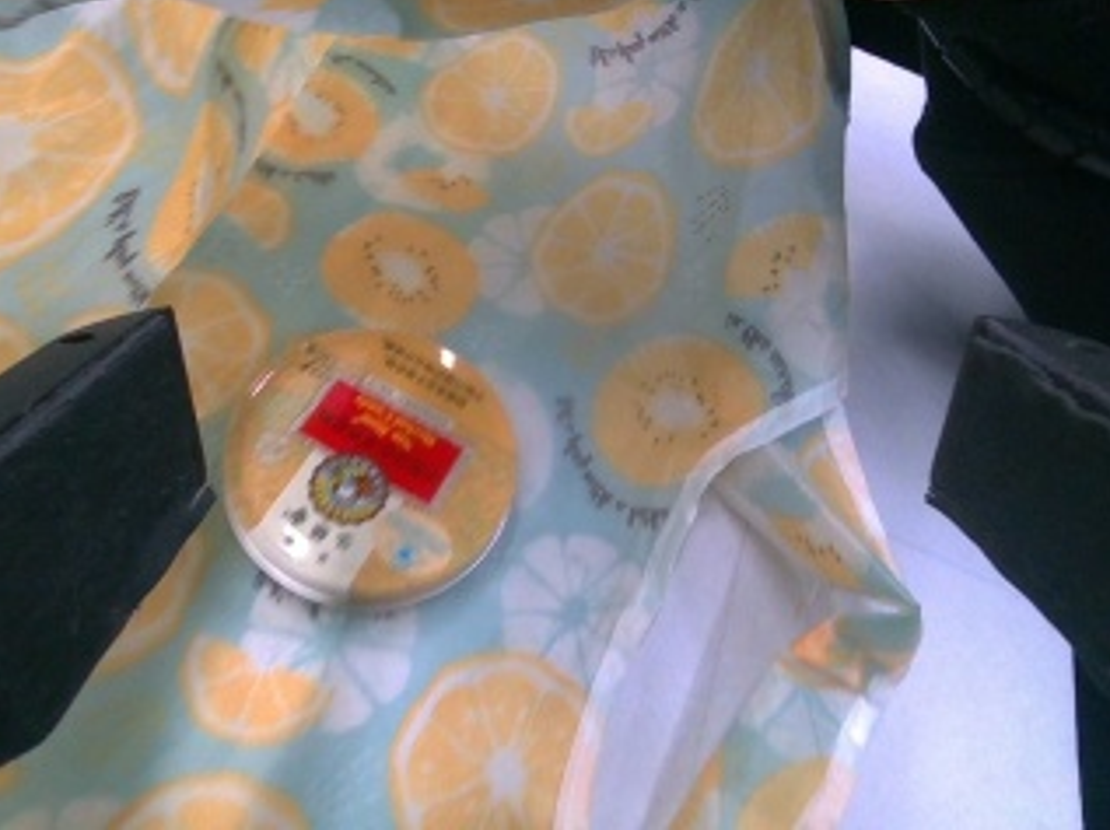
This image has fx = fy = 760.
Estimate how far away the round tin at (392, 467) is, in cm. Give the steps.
Actual size ~ 6.9 cm
Endpoints: (225, 467), (516, 467)
Size in the image = 516 - 225 = 291 px
Distance = focal length * actual size / size in the image = 760 * 6.9 / 291 = 18.0 cm
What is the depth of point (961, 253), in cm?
31.5
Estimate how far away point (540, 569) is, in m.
0.201
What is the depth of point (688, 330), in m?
0.220
